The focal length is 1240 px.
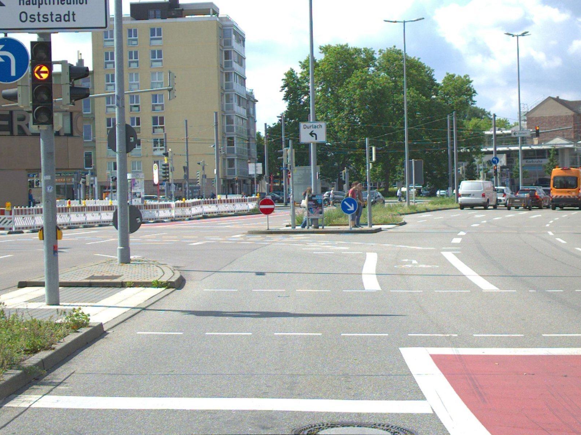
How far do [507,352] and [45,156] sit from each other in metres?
57.9

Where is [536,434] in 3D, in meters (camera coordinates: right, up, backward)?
(1.54, -1.35, -7.80)

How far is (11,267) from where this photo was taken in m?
24.8

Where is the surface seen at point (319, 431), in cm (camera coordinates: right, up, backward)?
(19, -136, -796)

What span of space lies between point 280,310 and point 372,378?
5.75 m

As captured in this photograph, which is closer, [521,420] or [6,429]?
[6,429]

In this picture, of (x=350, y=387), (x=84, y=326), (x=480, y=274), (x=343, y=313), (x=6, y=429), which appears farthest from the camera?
(x=480, y=274)

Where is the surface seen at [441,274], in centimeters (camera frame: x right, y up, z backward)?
(276, -104, -2280)

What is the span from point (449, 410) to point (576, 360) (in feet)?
9.46

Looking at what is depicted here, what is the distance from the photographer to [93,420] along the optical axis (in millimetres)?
8220

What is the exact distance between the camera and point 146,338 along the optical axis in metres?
12.9

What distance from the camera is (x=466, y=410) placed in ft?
28.4

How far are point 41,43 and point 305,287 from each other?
232 inches

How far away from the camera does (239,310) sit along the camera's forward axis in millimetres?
15983

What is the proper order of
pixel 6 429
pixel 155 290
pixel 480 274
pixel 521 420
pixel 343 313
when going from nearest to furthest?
pixel 6 429, pixel 521 420, pixel 343 313, pixel 155 290, pixel 480 274

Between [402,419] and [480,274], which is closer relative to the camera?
[402,419]

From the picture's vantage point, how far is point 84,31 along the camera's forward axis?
52.6 ft

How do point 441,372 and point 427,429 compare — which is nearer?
point 427,429

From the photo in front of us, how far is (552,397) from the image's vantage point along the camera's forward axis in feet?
30.1

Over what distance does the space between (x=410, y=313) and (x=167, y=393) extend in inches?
263

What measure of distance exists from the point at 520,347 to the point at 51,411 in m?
5.36

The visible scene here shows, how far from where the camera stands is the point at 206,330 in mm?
13565

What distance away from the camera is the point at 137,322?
14.4m
